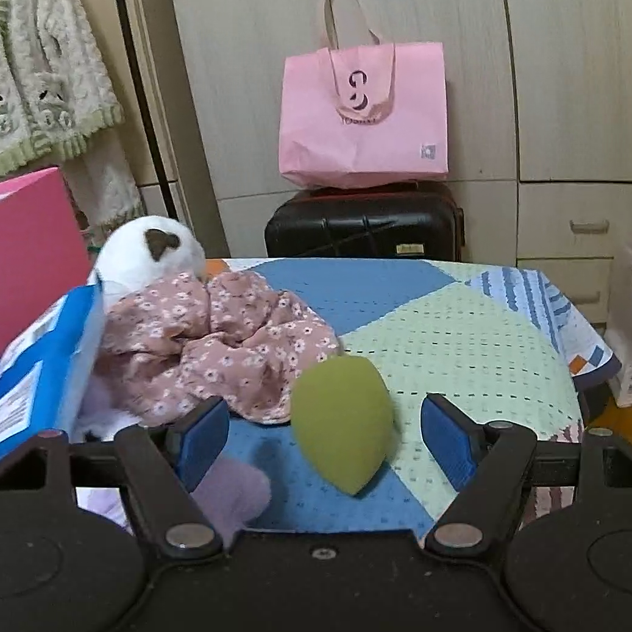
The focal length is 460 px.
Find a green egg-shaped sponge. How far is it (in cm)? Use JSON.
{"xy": [342, 422], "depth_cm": 15.9}
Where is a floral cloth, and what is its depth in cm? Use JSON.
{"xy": [220, 342], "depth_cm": 19.5}
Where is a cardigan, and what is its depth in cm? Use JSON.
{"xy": [7, 63], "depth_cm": 75.3}
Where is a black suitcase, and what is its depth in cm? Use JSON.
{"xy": [366, 220], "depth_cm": 77.6}
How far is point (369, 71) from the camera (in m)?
0.755
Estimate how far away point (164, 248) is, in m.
0.253
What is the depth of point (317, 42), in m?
0.817
